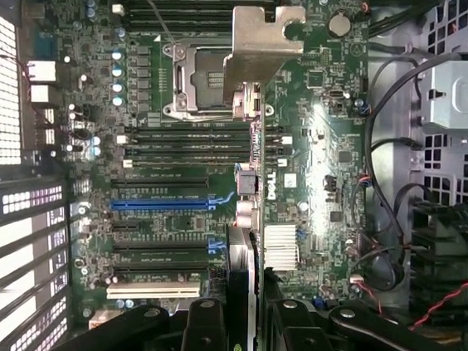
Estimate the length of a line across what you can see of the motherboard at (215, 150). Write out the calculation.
True span: about 28.2 cm
Endpoints: (65, 152), (363, 149)
Apparent span = sqrt((363 - 65)^2 + (152 - 149)^2) = 298 px
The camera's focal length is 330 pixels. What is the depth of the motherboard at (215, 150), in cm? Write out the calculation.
Distance from the camera = focal length * true span / apparent span = 330 * 28.2 / 298 = 31.2 cm
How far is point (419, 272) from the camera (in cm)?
26.8
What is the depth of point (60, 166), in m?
0.301
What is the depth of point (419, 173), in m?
0.331
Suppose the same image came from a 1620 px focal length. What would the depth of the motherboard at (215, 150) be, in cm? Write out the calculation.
Distance from the camera = focal length * true span / apparent span = 1620 * 28.2 / 298 = 153.3 cm
